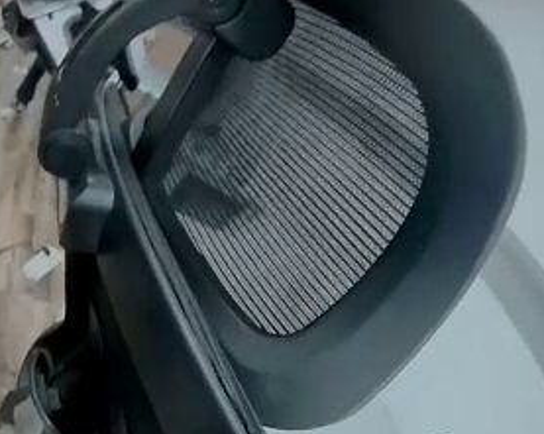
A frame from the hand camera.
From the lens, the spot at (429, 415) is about 0.838 metres away.
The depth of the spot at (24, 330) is 0.834 metres.
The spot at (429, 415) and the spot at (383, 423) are 0.174 metres apart.
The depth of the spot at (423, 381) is 0.913 metres.
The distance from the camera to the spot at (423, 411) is 0.857 metres.
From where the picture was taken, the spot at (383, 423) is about 0.904 metres away.
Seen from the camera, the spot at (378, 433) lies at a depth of 0.892 metres.
